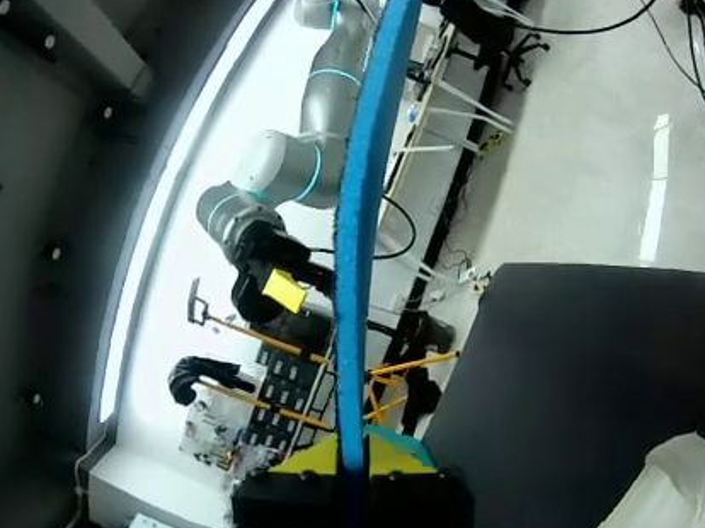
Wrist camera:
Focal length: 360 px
Please verify whether the lens is less than 6 ft from the surface at 634,164. Return a boolean.
true
What distance is the insole at 356,247 from the camera at?
I'd estimate 0.3 ft.
Taking depth into account, what's the distance between the insole at 356,247 and the surface at 634,164?
Just about 5.7 ft.
Say how far the surface at 164,249 is from the surface at 70,160.
approx 4.0 ft
The surface at 70,160 or the surface at 164,249: which one is nearer the camera?
Pretty sure it's the surface at 70,160.
